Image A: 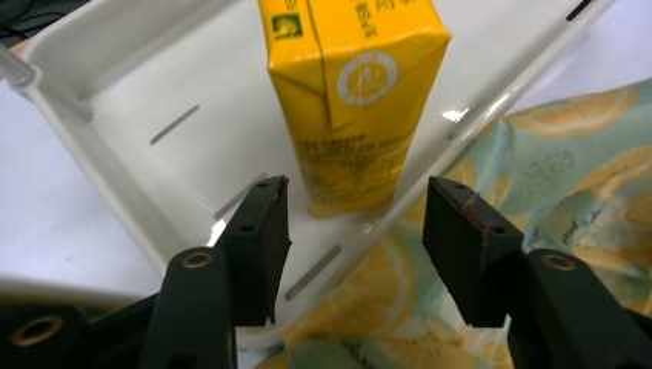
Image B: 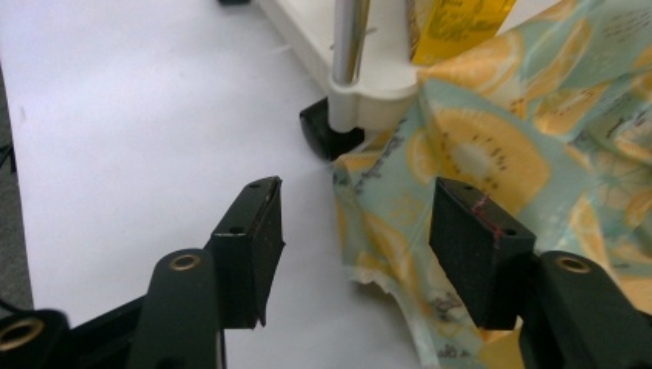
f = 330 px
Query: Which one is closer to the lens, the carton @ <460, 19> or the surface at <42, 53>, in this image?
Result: the carton @ <460, 19>
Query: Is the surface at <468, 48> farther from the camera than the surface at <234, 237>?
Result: yes
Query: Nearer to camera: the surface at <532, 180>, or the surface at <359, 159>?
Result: the surface at <532, 180>
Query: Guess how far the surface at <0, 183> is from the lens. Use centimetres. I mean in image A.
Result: 22.6 cm
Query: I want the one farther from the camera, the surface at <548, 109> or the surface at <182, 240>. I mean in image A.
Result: the surface at <182, 240>
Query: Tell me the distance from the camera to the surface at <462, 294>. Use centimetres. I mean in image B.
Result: 8.4 cm
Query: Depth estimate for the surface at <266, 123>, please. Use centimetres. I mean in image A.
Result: 19.7 cm
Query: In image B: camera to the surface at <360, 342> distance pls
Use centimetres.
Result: 17.9 cm
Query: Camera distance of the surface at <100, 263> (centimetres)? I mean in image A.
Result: 20.2 cm
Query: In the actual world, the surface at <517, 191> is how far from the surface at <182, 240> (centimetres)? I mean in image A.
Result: 16.2 cm
